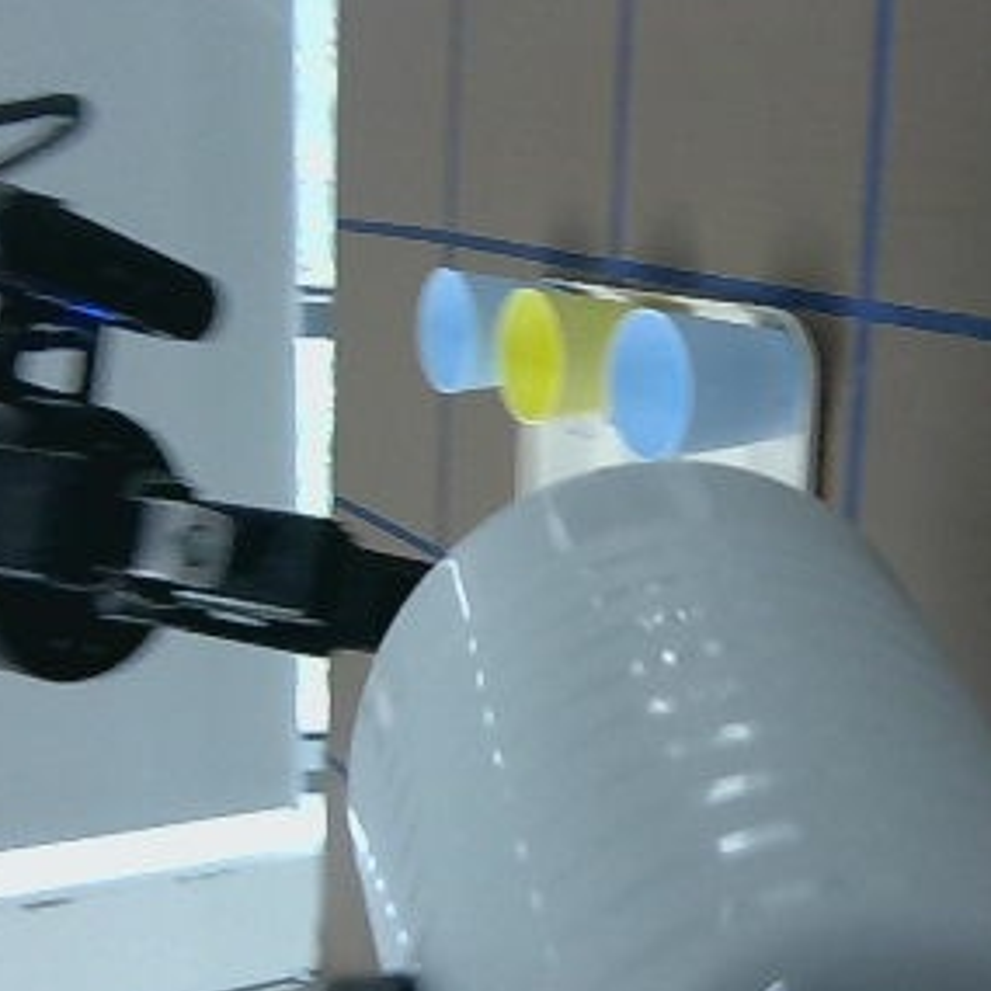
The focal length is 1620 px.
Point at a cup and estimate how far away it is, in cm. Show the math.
Location: (700, 384)
Edges: (610, 384), (801, 384)
Apparent size = 801 - 610 = 191 px
Real size ≈ 10.0 cm
Distance from the camera = focal length · real size / apparent size = 1620 · 10.0 / 191 = 84.8 cm
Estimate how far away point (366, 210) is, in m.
1.321
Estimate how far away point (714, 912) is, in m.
0.118
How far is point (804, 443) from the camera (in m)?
0.833
